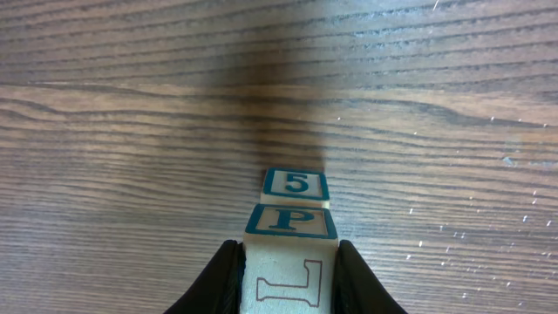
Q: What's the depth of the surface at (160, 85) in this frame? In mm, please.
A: 137 millimetres
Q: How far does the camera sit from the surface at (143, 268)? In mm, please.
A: 179 millimetres
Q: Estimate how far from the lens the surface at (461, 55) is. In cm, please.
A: 12.3 centimetres
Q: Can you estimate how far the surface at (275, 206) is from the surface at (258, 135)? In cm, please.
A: 4.2 centimetres
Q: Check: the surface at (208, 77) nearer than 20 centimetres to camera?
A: yes
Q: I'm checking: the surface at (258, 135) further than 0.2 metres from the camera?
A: no
